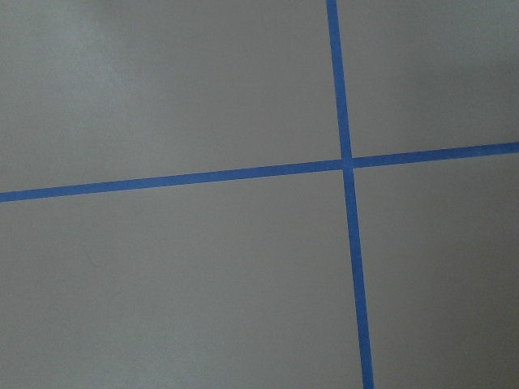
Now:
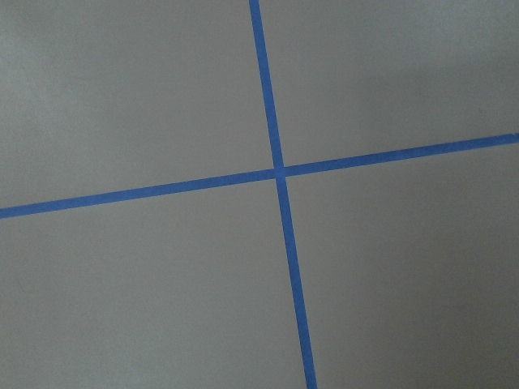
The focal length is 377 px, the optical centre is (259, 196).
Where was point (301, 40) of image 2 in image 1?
[376, 29]
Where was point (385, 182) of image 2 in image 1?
[459, 179]
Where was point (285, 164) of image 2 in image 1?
[354, 156]
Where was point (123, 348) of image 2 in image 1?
[182, 327]
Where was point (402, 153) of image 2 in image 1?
[479, 149]
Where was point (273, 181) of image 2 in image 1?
[340, 172]
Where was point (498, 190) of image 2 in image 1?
out of view
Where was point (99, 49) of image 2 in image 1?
[173, 34]
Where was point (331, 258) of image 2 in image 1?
[396, 254]
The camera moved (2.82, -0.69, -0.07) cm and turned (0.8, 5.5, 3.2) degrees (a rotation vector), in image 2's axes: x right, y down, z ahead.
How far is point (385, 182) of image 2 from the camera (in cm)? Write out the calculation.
Match in image 1: (459, 179)
Lens distortion: small
Corrected for the turn = (459, 179) rotated by (-0.8, -5.5, -3.2) degrees = (414, 175)
Parallax in x = 414 - 385 = 29 px
Pixels from centre = 414 - 259 = 155 px
Depth = (focal length · move right - pixels from centre · move ahead) / parallax = (377 · 2.82 - 155 · (-0.07)) / 29 = (1063.14 - (-10.85)) / 29 = 1073.99 / 29 = 37.0 cm
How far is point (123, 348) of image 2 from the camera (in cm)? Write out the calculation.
Match in image 1: (182, 327)
Lens distortion: small
Corrected for the turn = (182, 327) rotated by (-0.8, -5.5, -3.2) degrees = (151, 341)
Parallax in x = 151 - 123 = 28 px
Pixels from centre = 151 - 259 = -108 px
Depth = (focal length · move right - pixels from centre · move ahead) / parallax = (377 · 2.82 - (-108) · (-0.07)) / 28 = (1063.14 - 7.56) / 28 = 1055.58 / 28 = 37.7 cm
